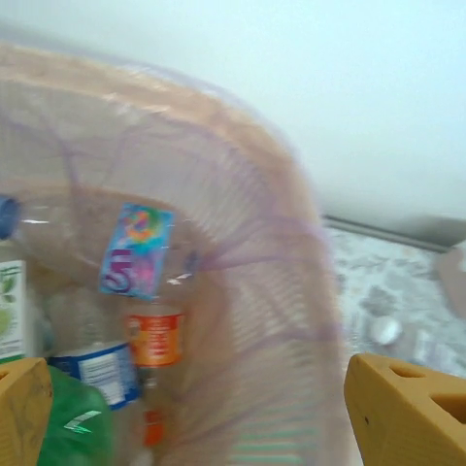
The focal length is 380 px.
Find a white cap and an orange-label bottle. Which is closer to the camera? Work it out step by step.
White cap: at (384, 330), depth ≈ 52.9 cm
Orange-label bottle: at (153, 334), depth ≈ 31.4 cm
Comparison: 31.4 < 52.9
Closer to the camera: orange-label bottle
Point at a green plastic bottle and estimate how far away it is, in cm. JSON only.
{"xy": [79, 439], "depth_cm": 16.3}
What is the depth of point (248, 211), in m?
0.256
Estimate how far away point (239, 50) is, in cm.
44.4
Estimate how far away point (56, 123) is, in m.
0.228
